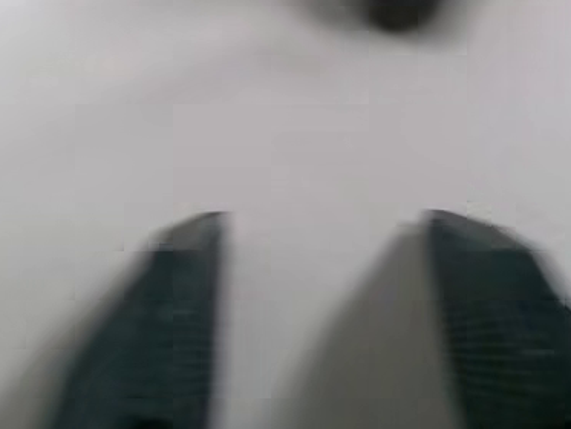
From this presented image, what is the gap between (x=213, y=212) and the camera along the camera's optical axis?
0.351 feet

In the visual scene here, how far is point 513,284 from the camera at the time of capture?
78 millimetres

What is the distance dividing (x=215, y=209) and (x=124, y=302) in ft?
0.110

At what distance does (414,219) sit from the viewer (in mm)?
110

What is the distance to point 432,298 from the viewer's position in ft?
0.334

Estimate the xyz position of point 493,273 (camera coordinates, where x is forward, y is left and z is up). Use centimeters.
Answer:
(8.1, -2.8, -0.8)

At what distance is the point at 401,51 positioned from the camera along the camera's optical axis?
0.135 meters

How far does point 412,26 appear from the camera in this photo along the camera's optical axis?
138 millimetres

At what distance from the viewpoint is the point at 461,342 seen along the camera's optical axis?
3.67 inches

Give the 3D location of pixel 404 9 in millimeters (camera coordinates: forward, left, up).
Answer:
(135, -27, 47)

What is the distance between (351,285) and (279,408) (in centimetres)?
2.4

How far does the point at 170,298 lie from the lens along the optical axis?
78 mm

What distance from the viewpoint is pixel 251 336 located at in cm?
9.7

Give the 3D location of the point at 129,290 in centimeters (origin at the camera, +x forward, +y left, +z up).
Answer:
(8.1, 2.1, -1.0)
